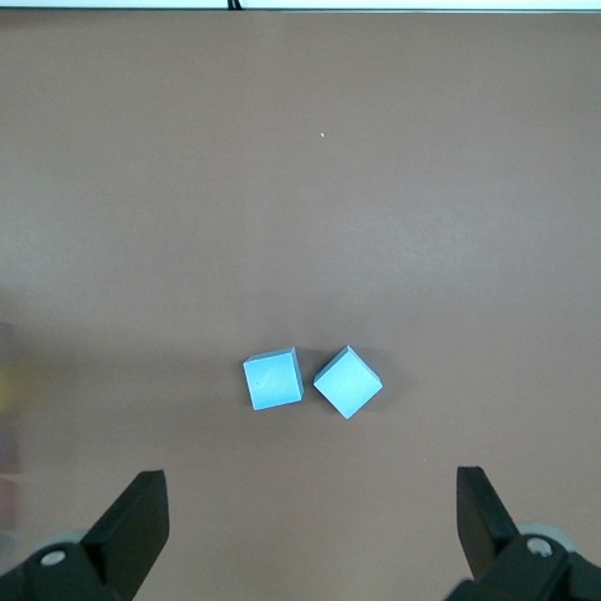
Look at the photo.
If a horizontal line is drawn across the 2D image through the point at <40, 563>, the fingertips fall above it.
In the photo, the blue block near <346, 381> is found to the right of the gripper.
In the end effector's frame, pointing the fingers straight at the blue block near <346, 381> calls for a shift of 2 cm to the right and 9 cm down.
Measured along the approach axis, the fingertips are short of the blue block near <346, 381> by 43 cm.
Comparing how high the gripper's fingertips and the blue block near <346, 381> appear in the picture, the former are lower.
